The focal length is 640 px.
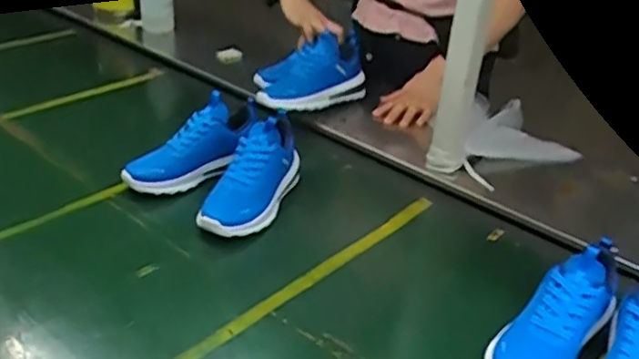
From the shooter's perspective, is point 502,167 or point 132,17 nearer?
point 502,167

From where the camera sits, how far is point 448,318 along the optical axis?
3.950 ft

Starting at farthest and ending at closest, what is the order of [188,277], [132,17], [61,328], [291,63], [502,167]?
[132,17] > [291,63] > [502,167] > [188,277] > [61,328]

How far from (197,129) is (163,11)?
659mm

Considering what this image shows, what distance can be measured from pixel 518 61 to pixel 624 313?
0.780 metres

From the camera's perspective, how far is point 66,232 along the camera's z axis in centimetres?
90.1

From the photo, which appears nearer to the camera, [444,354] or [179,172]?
[179,172]

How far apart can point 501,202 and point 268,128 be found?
0.408 metres

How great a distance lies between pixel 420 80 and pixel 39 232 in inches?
27.41

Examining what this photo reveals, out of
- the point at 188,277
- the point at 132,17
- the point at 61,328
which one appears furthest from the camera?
the point at 132,17

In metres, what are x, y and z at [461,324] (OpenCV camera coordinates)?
(0.269, 0.276, 1.221)

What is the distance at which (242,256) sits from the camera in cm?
87.5

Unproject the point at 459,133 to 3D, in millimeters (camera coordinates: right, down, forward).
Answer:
(219, -72, 1006)

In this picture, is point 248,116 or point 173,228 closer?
point 173,228

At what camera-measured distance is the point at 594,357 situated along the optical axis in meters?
0.732

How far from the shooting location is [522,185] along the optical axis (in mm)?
1063

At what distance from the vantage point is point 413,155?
1297 millimetres

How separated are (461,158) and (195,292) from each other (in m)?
0.474

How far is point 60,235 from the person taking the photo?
917 millimetres

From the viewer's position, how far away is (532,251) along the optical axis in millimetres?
1186

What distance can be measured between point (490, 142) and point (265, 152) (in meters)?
0.404

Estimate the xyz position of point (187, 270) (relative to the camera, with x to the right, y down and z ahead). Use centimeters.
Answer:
(-17.6, 12.1, 85.5)

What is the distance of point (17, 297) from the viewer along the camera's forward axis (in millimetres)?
899
